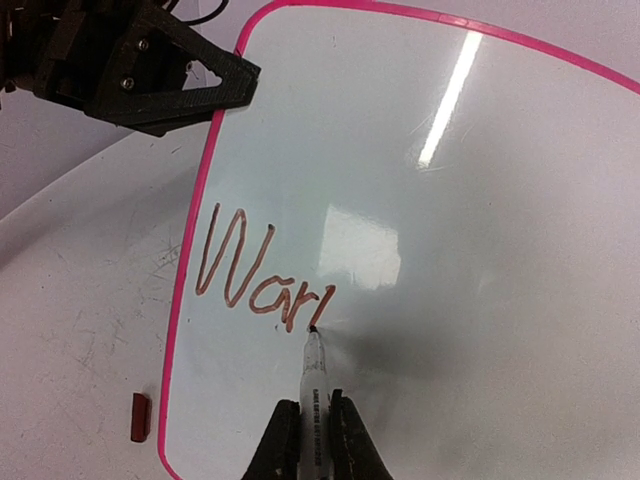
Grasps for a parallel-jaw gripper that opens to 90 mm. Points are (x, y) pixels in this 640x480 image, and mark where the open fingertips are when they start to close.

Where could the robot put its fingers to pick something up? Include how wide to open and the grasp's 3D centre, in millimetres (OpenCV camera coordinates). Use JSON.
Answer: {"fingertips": [[110, 417], [172, 413]], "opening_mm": 59, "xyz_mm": [-143, 146, 239]}

